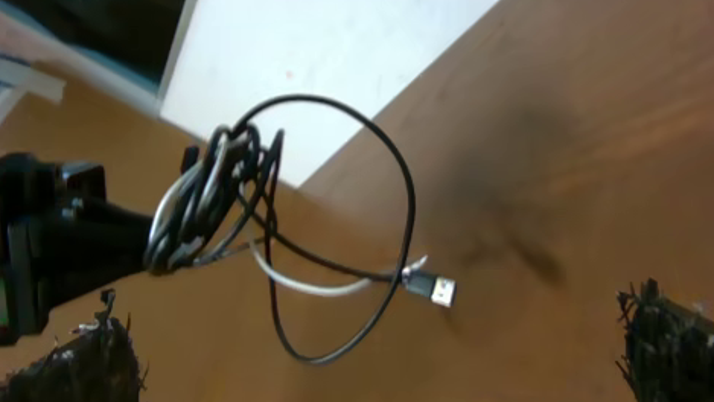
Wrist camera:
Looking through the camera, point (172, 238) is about 28.9 centimeters away.
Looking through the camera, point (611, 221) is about 29.2 centimeters away.
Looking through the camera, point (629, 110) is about 31.8 centimeters away.
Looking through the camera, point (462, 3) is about 63.1 centimeters away.
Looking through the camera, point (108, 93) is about 103.1 centimeters away.
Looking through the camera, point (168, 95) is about 100.9 centimeters away.
